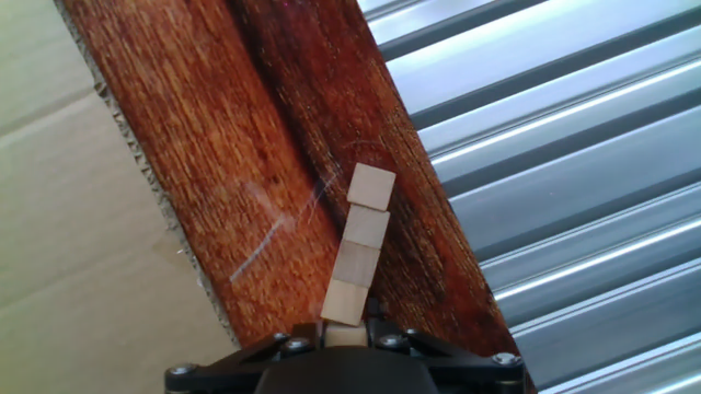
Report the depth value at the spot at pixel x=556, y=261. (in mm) 264
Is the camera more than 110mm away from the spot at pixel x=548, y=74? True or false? true
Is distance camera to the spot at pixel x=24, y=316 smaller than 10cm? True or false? false
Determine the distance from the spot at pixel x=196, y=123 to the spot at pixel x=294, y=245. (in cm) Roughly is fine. 8
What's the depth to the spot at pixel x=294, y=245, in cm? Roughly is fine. 26
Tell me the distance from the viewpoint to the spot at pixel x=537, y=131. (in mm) 262
